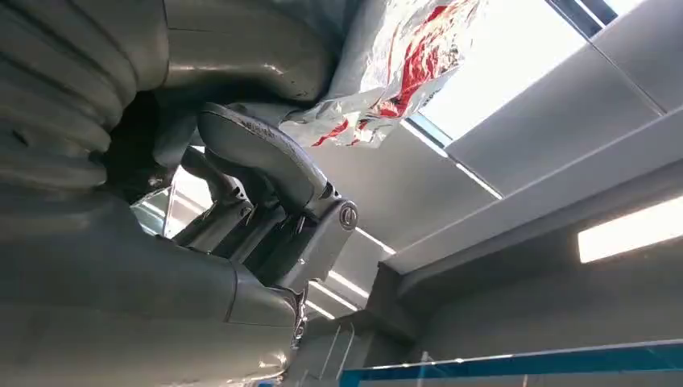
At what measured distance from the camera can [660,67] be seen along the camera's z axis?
2018mm

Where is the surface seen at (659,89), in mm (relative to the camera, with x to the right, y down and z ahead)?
(1921, -645, 2102)

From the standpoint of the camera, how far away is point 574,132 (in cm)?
250.0

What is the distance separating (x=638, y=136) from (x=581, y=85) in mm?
515

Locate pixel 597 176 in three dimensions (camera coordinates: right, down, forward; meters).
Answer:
(1.904, -0.148, 2.592)

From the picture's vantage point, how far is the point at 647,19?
1.90 metres

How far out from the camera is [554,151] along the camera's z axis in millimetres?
2667

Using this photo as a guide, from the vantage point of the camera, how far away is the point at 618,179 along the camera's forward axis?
254.1cm

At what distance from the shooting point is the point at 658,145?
2277mm

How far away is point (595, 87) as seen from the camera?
224.1 centimetres

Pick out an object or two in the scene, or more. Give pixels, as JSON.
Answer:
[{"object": "parcel", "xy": [403, 65]}]

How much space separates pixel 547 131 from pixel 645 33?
31.40 inches

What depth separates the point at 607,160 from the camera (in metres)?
2.48
